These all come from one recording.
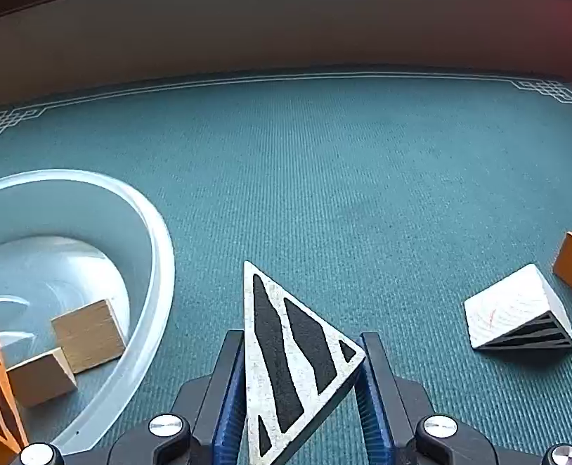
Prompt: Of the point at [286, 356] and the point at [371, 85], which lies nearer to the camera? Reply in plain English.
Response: Of the point at [286, 356] and the point at [371, 85], nearest the camera position is the point at [286, 356].

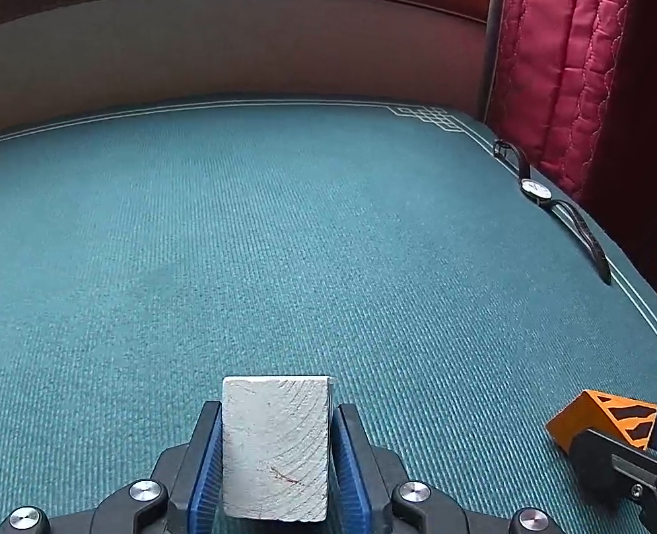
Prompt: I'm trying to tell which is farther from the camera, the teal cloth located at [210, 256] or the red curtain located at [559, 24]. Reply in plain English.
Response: Comparing the red curtain located at [559, 24] and the teal cloth located at [210, 256], the more distant object is the red curtain.

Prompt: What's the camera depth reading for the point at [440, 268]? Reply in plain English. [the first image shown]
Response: From where the picture was taken, the point at [440, 268] is about 8.7 inches away.

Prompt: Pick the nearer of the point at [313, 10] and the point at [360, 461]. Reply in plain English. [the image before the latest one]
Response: Measured from the camera, the closer of the point at [313, 10] and the point at [360, 461] is the point at [360, 461].

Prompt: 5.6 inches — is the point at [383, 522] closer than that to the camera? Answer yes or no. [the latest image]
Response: yes

